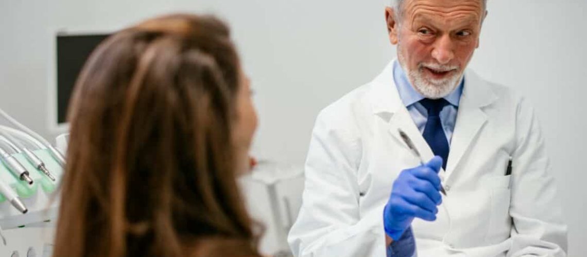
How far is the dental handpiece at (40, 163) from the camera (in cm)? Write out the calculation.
Endpoints: (22, 148), (55, 180)
Real span: about 9.3 cm
Span in the image = sqrt((55 - 22)^2 + (180 - 148)^2) = 46 px
Focal length: about 760 px
Distance = focal length * real span / span in the image = 760 * 9.3 / 46 = 153.7 cm
